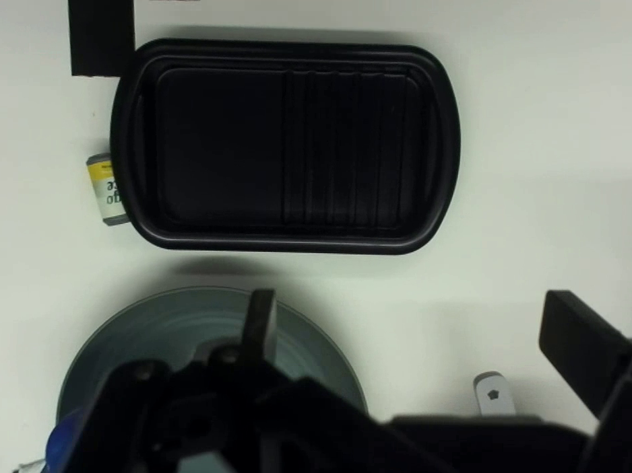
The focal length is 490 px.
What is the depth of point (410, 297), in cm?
41.3
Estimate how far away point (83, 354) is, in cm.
38.7
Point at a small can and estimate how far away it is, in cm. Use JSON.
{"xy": [112, 212], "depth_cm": 37.7}
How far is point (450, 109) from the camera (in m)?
0.361
